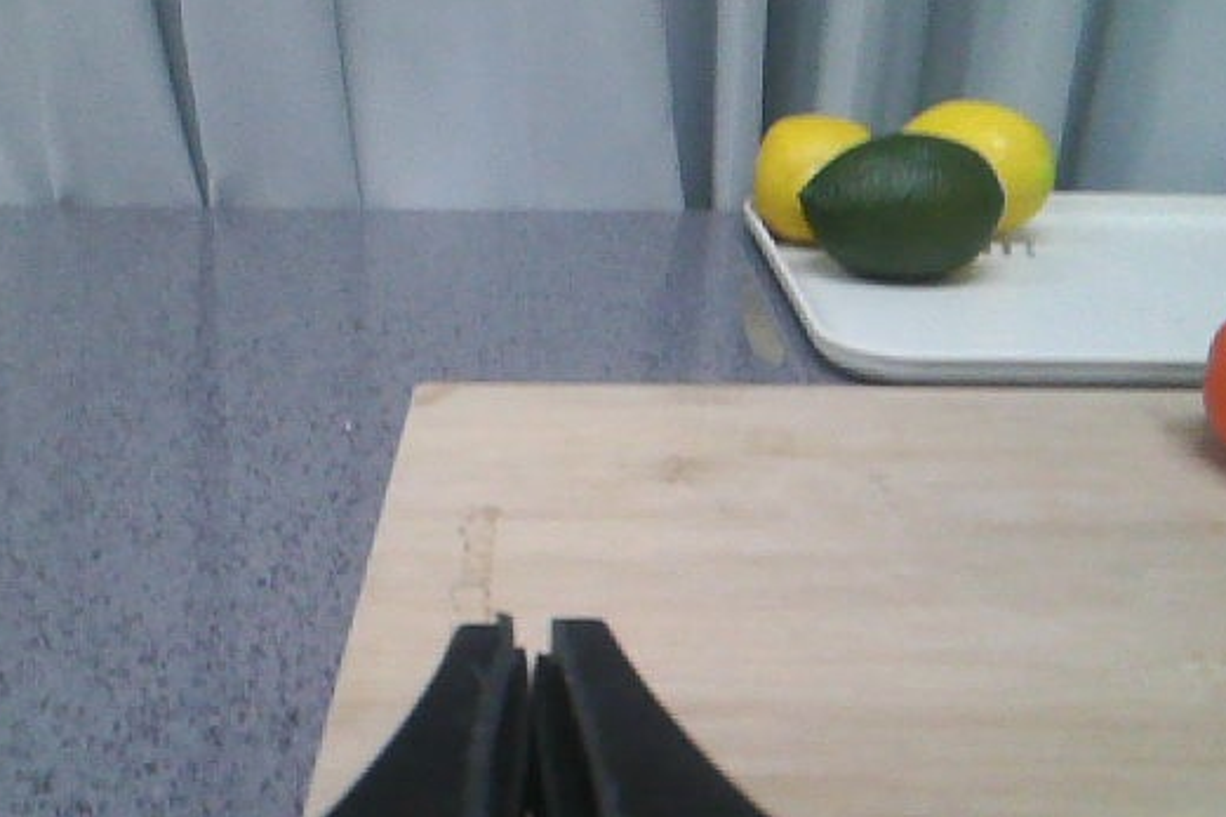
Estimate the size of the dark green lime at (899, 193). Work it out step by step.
Physical span: about 6.7 cm
Opposite edges: (873, 140), (941, 275)
Span in the image = sqrt((941 - 873)^2 + (275 - 140)^2) = 151 px
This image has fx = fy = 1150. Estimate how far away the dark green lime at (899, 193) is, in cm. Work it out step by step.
Distance from the camera = focal length * physical span / span in the image = 1150 * 6.7 / 151 = 51.0 cm
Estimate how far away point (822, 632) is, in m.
0.251
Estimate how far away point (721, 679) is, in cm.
23.5
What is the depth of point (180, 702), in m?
0.254
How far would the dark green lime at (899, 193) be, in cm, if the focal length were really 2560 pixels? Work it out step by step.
Distance from the camera = focal length * physical span / span in the image = 2560 * 6.7 / 151 = 113.6 cm
